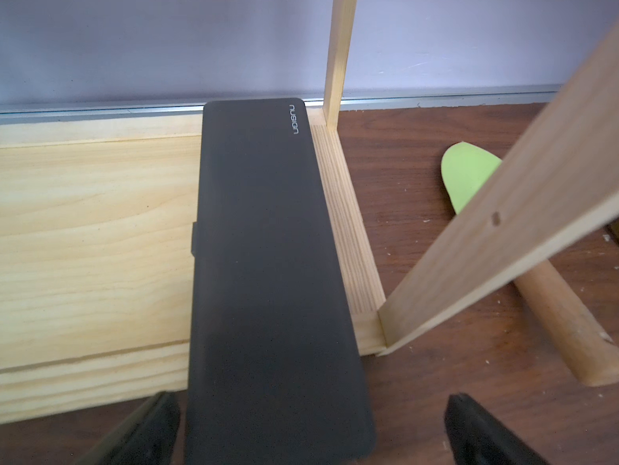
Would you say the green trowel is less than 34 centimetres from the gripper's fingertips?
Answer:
Yes.
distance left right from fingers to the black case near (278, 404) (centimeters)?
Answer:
left by 1.3
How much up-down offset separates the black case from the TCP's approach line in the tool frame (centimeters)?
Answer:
down by 0.6
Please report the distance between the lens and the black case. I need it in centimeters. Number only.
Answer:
9.9
